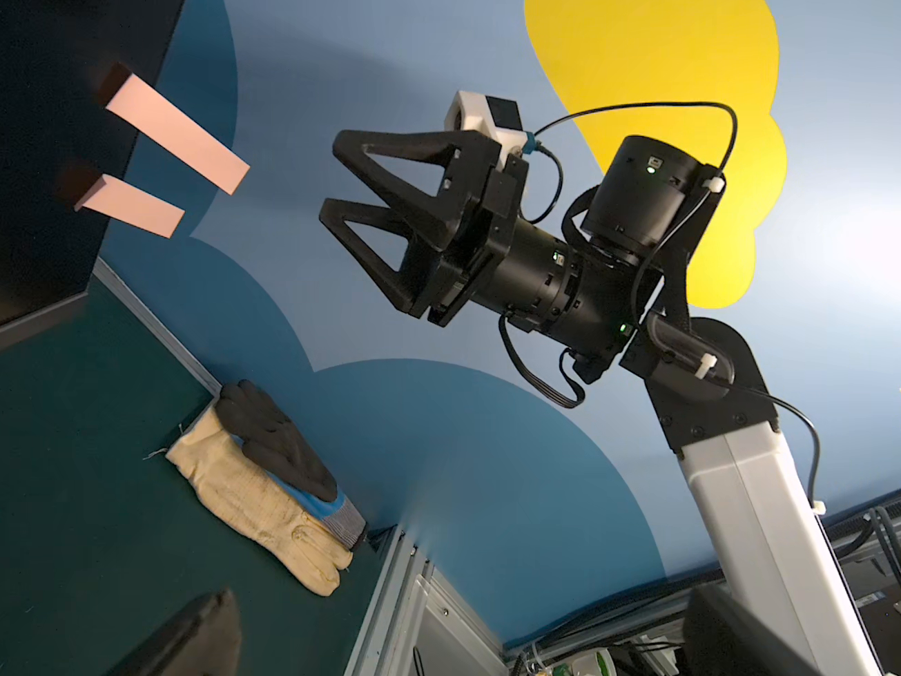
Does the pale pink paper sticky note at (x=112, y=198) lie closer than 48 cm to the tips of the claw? Yes
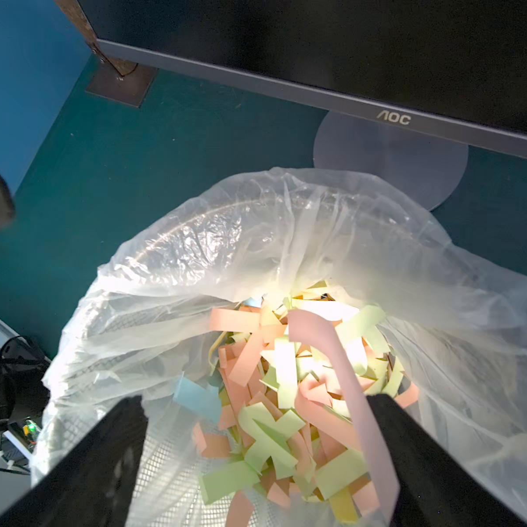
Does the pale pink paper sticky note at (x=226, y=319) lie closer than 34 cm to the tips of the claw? Yes
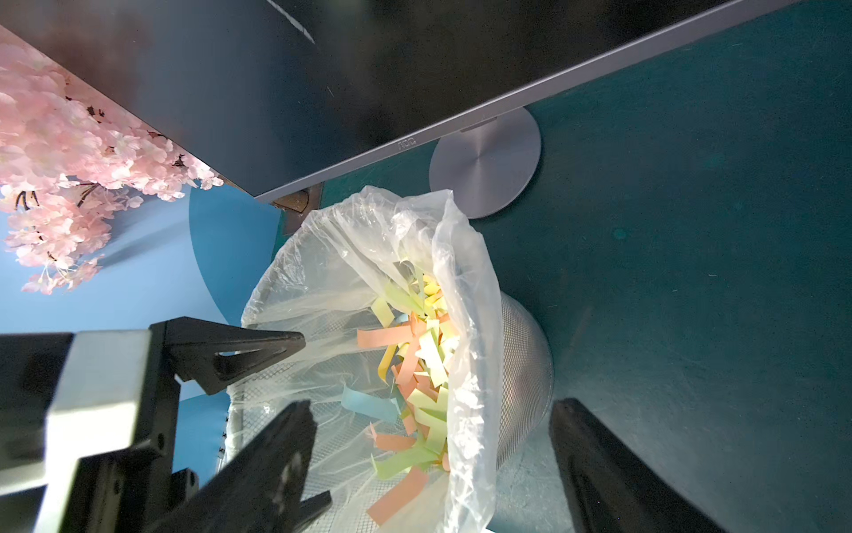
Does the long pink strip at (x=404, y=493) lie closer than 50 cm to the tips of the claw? Yes
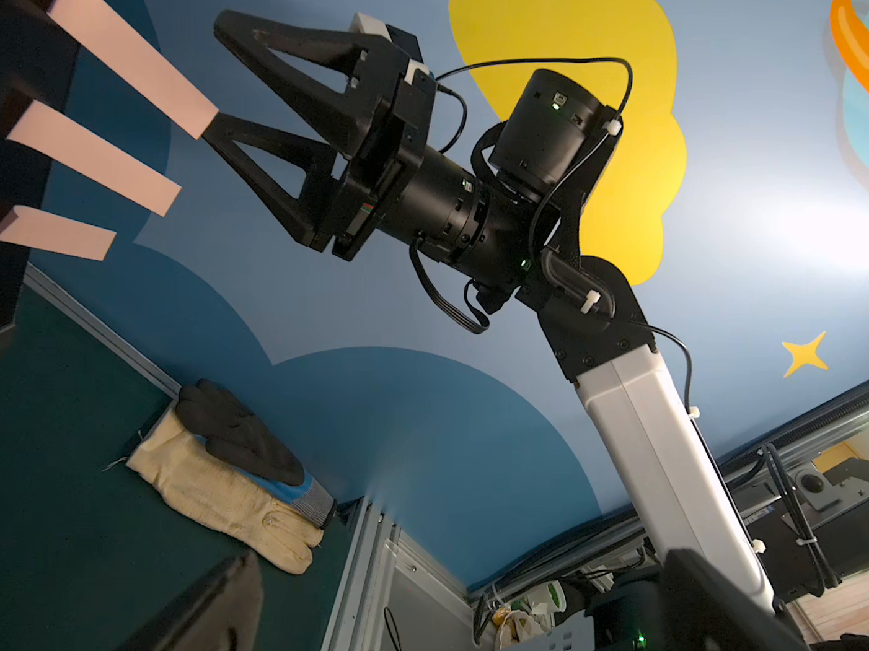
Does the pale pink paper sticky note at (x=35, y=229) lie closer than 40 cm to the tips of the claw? Yes
